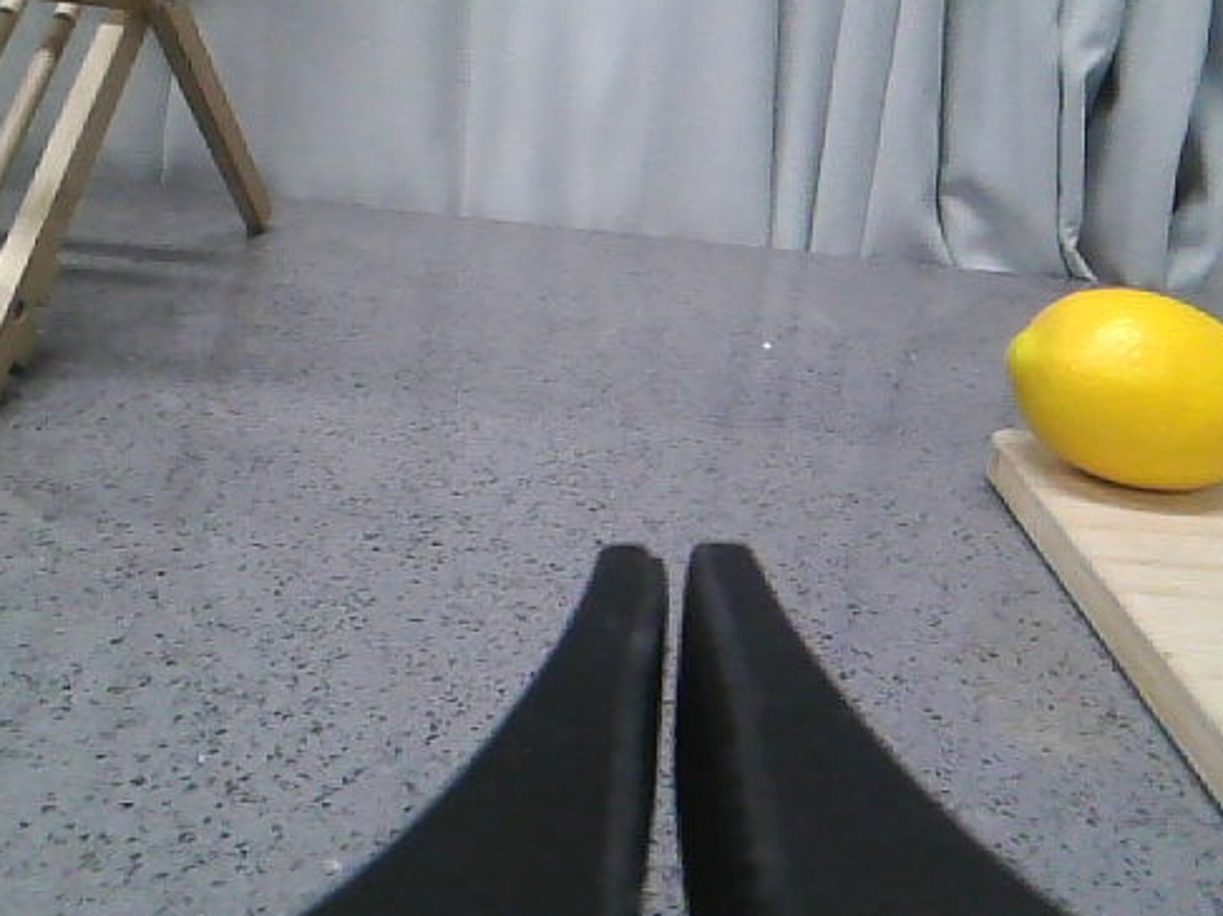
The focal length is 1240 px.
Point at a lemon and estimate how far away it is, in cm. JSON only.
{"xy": [1141, 391], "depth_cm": 38.8}
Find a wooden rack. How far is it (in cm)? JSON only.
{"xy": [11, 31], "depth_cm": 51.7}
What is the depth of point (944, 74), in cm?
76.1
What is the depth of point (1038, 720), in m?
0.313
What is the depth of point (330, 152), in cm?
76.0
